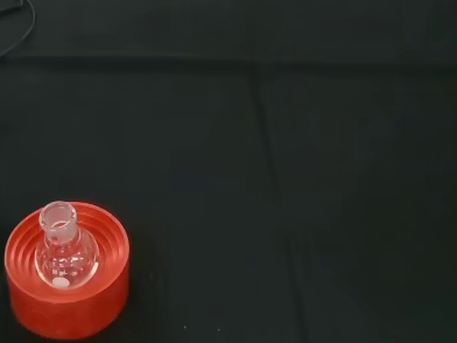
Prompt: Would the flask located at (x=65, y=249) make it through a 2 cm-wide passage? Answer in JSON.
Response: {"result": false}

Prompt: Between the stand located at (x=68, y=316) and the flask located at (x=65, y=249), how far is it? [cm] Answer in JSON.
Response: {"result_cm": 4.8}

Prompt: Guess how far the flask located at (x=65, y=249) is from the lens. [cm] Answer in JSON.
Response: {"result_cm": 52.9}

